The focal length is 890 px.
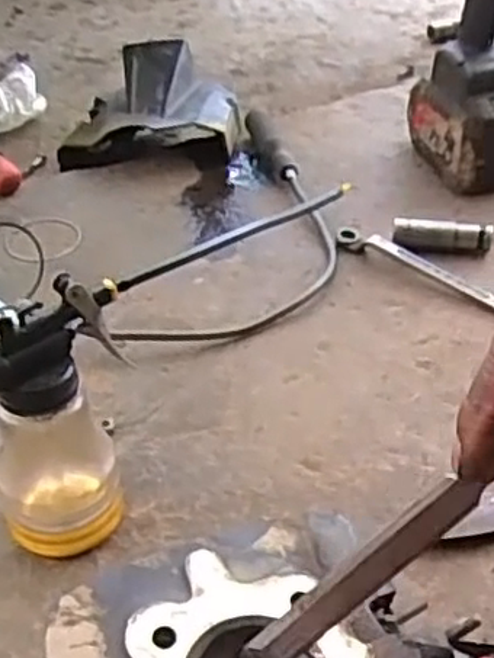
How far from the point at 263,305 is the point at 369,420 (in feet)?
0.488

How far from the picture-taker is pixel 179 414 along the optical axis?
59.7cm

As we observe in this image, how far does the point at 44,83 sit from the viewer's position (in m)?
1.039

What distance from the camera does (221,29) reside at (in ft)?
3.739

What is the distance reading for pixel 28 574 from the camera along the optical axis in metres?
0.501

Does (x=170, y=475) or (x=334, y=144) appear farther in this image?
(x=334, y=144)

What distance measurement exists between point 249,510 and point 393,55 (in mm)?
726

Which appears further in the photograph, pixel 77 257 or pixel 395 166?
pixel 395 166

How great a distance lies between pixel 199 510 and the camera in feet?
1.735

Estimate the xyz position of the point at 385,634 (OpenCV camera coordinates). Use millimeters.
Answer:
(58, 128, 364)

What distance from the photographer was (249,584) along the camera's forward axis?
1.229 ft

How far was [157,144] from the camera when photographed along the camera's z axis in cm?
90.0

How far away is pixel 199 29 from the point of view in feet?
3.745

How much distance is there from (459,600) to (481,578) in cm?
2.1

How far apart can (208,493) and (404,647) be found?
0.667 ft

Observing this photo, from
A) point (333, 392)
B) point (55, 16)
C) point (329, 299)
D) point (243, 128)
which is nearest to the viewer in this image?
point (333, 392)

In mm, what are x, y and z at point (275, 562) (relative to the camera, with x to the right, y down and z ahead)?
(12, 103, 384)

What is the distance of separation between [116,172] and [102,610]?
0.559 metres

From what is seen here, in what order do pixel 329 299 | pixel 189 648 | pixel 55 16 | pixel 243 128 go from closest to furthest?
pixel 189 648
pixel 329 299
pixel 243 128
pixel 55 16

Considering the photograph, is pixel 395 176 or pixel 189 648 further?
pixel 395 176

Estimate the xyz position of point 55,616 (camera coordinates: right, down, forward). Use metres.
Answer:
(-0.080, 0.120, 0.361)

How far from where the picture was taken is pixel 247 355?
0.642 meters

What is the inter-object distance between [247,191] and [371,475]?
351 mm
